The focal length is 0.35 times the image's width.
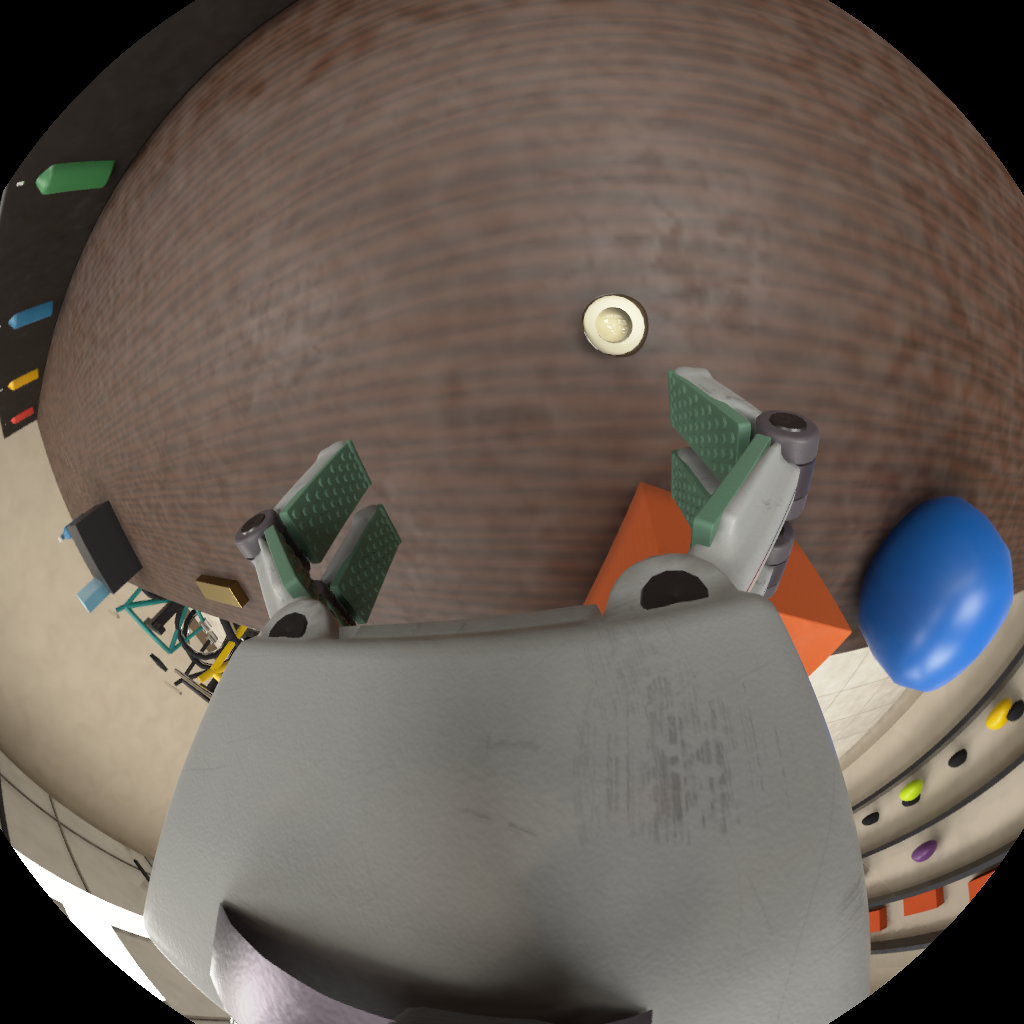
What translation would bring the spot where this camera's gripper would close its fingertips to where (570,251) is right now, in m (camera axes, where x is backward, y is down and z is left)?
(-0.135, -0.216, -0.051)

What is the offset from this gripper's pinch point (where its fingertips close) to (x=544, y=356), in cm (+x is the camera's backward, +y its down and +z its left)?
(-19.1, -12.9, -2.9)

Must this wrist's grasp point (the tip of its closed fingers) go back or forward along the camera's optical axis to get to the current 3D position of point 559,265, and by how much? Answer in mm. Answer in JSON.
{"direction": "forward", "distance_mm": 144}

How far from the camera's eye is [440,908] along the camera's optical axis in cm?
1.6

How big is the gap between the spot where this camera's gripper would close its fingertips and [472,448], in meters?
0.263

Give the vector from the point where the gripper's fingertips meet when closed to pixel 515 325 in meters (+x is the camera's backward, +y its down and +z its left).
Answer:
(-0.181, -0.157, -0.002)

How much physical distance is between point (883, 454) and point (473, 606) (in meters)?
0.591

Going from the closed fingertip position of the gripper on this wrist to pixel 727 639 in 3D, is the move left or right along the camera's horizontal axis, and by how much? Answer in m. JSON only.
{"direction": "right", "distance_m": 0.020}

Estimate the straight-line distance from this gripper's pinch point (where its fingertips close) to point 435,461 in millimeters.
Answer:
288

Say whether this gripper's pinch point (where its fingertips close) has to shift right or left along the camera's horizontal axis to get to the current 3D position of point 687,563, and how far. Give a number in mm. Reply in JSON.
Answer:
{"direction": "right", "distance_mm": 21}

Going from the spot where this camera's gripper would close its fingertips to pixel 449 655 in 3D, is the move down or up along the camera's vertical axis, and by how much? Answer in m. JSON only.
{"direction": "down", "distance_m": 0.033}

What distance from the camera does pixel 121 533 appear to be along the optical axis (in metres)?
0.786

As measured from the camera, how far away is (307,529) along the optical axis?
9.5 centimetres

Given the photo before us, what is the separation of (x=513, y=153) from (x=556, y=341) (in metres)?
0.199

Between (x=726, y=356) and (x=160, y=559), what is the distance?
144.4 cm

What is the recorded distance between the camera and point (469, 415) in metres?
0.364

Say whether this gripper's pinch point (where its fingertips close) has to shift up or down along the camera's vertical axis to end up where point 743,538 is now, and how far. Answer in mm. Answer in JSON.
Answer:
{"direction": "down", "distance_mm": 21}

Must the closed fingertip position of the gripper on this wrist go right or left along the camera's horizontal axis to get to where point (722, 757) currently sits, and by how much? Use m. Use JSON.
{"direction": "right", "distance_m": 0.016}

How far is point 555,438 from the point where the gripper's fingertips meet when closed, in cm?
24.1

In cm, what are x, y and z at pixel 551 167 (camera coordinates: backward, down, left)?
(-22.1, -31.1, -3.6)
